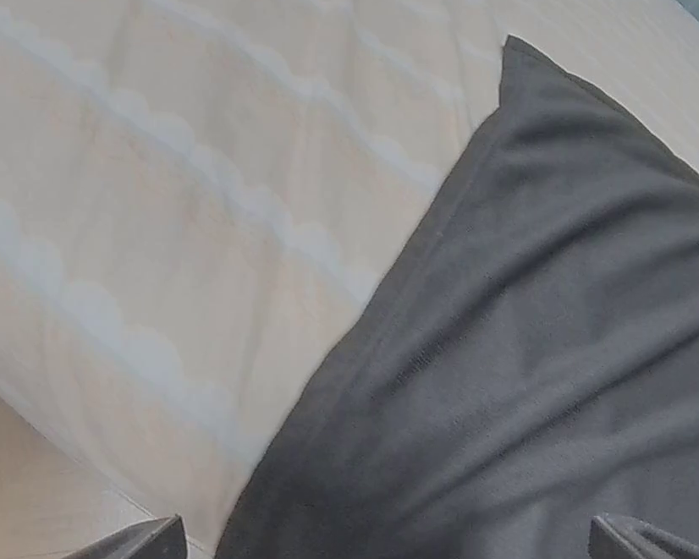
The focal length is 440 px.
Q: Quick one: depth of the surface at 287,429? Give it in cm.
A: 15.0 cm.
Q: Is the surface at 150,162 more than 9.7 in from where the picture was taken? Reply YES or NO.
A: NO.
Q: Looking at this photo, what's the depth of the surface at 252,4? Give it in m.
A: 0.246 m.
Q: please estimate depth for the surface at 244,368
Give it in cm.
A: 15.5 cm.
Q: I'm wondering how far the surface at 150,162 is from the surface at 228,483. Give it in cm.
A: 13.2 cm.
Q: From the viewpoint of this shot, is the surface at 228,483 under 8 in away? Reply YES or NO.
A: YES.
